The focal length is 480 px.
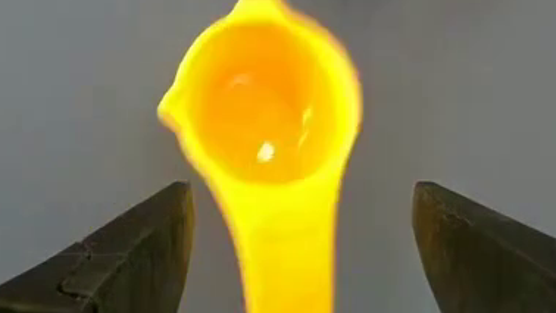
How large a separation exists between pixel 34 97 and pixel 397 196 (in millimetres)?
171

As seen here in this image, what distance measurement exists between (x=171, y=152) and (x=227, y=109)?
0.101 ft

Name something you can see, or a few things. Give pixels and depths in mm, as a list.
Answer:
- yellow cup (265, 122): 215 mm

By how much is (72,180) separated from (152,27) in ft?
0.25

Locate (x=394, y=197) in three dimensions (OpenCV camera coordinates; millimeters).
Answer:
(56, 19, 234)

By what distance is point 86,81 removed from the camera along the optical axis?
0.20 meters

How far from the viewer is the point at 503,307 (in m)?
0.08

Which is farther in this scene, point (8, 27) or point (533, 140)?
point (533, 140)

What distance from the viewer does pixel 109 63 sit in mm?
207

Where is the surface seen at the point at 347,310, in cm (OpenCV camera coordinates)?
(3.1, 6.9, 22.0)

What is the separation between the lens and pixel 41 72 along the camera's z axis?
0.653ft

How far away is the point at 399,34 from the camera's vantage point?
0.25 m

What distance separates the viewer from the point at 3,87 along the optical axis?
0.637ft

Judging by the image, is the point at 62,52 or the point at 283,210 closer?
the point at 283,210

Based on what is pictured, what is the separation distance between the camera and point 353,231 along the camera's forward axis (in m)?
0.23

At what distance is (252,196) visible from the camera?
0.17 meters

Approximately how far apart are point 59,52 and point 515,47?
0.24 metres

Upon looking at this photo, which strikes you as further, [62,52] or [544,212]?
[544,212]
